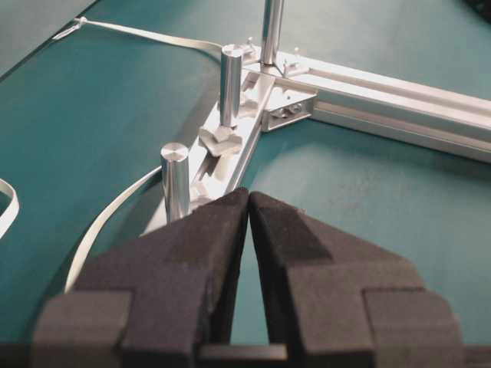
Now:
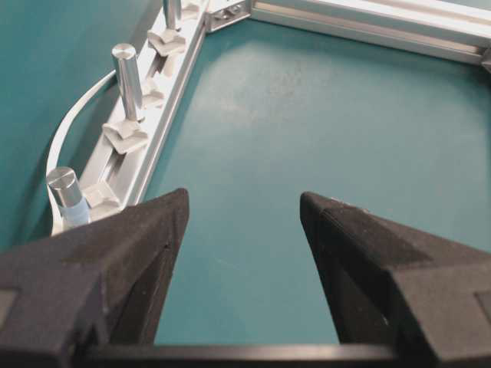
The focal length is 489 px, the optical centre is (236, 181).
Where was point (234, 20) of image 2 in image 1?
[293, 119]
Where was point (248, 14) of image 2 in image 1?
[309, 114]
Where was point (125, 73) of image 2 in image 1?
[173, 176]
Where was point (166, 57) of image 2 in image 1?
[218, 157]
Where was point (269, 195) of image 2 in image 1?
hidden
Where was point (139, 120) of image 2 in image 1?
hidden
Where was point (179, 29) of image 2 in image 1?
[234, 127]
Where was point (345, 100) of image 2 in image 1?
[423, 216]
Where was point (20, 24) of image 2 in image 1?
[59, 113]
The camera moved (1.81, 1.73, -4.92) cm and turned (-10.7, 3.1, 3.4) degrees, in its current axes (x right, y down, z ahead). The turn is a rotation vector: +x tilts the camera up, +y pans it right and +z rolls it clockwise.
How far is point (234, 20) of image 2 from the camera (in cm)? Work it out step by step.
In image 1: (293, 119)
Lens distortion: small
Without the rotation = (293, 119) rotated by (10.7, -3.1, -3.4) degrees = (261, 21)
Disparity in x = 261 − 234 = 27 px
Pixels from centre = 261 − 236 = 25 px
Depth = (focal length × move right − pixels from centre × move ahead) ÷ disparity = (489 × 1.81 − 25 × (-4.92)) ÷ 27 = (885.09 − (-123)) ÷ 27 = 1008.09 ÷ 27 = 37.3 cm
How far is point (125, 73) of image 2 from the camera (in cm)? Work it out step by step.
In image 1: (173, 176)
Lens distortion: small
Without the rotation = (173, 176) rotated by (10.7, -3.1, -3.4) degrees = (141, 88)
Disparity in x = 141 − 125 = 16 px
Pixels from centre = 141 − 236 = -95 px
Depth = (focal length × move right − pixels from centre × move ahead) ÷ disparity = (489 × 1.81 − (-95) × (-4.92)) ÷ 16 = (885.09 − 467.4) ÷ 16 = 417.69 ÷ 16 = 26.1 cm
